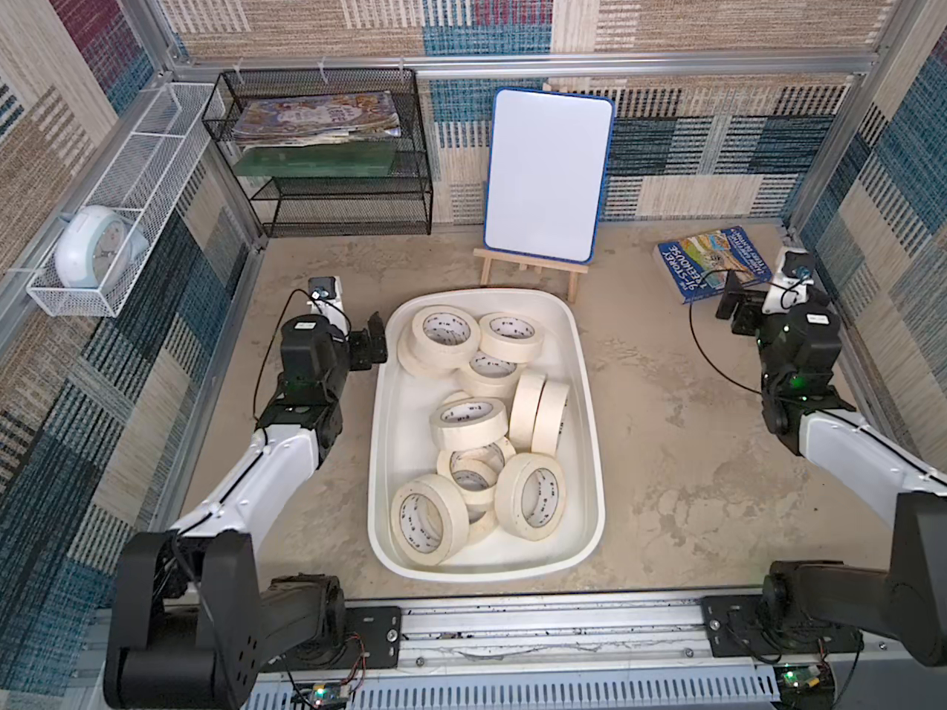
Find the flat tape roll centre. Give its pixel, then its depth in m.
(478, 421), 0.817 m
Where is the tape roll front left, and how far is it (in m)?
(431, 511), 0.758 m
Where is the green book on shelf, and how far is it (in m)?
(256, 160), 1.047 m
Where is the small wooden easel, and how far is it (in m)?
(574, 269), 1.057 m
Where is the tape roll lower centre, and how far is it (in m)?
(476, 469), 0.855 m
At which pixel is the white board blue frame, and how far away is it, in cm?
(550, 153), 97.9 cm
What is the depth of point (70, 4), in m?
0.76
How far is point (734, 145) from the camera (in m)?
1.14
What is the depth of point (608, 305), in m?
1.12
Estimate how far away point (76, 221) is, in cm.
64.2
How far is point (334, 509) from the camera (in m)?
0.86
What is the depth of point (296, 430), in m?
0.61
